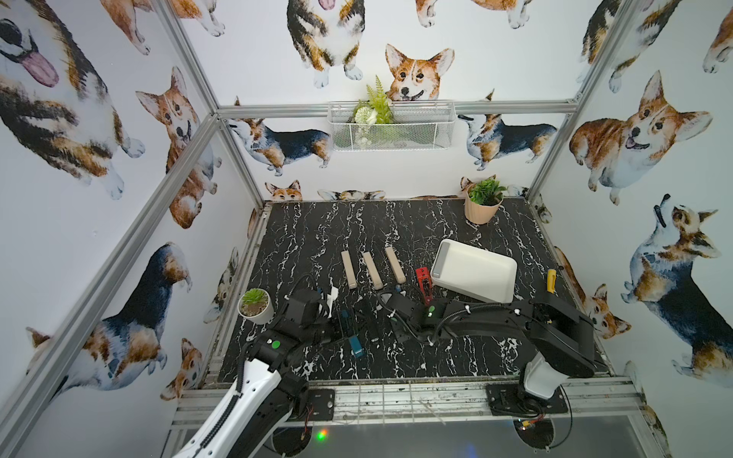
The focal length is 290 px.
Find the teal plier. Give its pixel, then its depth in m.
(357, 349), 0.823 m
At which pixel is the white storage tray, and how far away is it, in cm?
(485, 275), 102.3 cm
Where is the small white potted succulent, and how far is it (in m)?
(255, 305), 0.848 m
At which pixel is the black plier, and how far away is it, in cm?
(373, 329), 88.5 cm
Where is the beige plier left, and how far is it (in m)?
(351, 273), 0.983 m
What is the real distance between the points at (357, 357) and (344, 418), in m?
0.15
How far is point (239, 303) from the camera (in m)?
0.85
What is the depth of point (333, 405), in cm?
75.3
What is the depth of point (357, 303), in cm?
94.2
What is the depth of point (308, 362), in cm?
82.4
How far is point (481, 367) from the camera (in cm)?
81.4
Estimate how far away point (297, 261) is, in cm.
105.2
